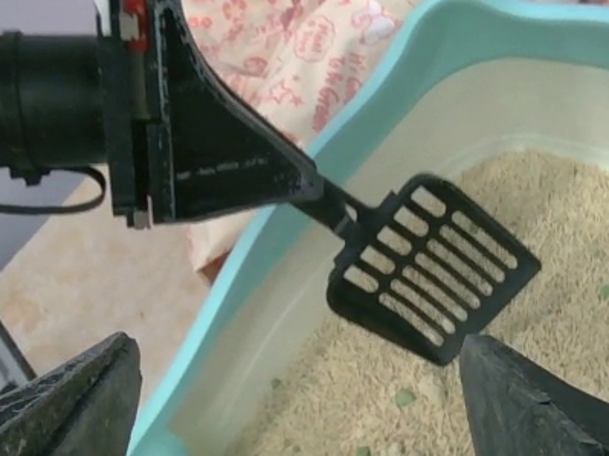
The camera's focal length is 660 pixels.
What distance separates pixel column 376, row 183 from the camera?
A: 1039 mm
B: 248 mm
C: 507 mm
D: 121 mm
C
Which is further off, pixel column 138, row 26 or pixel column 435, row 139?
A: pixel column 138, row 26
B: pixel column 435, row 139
B
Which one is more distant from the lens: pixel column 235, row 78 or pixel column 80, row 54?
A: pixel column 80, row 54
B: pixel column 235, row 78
B
